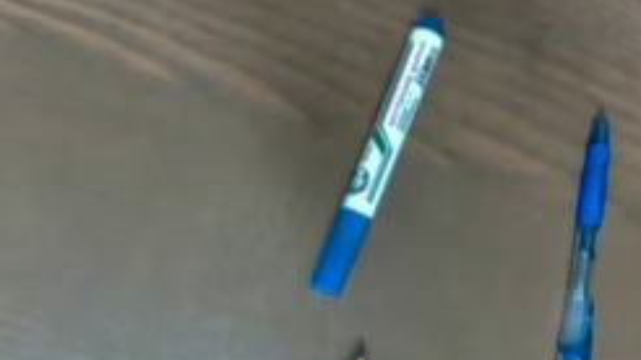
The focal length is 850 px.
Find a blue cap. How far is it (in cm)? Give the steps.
Position in the image: (337, 262)
Edges: (323, 293), (356, 214)
Span in the image = √((356 - 323)² + (293 - 214)²) = 86 px
Physical span ≈ 3.8 cm
Depth = focal length × physical span / span in the image = 850 × 3.8 / 86 = 37.6 cm
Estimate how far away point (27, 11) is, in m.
0.39
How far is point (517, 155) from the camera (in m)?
0.41
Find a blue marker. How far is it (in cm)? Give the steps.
Position in the image: (407, 90)
Edges: (325, 293), (435, 17)
Span in the image = √((435 - 325)² + (293 - 17)²) = 297 px
Physical span ≈ 14.0 cm
Depth = focal length × physical span / span in the image = 850 × 14.0 / 297 = 40.1 cm
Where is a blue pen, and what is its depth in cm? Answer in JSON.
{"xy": [574, 345], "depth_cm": 39.6}
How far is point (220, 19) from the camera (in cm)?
39.7
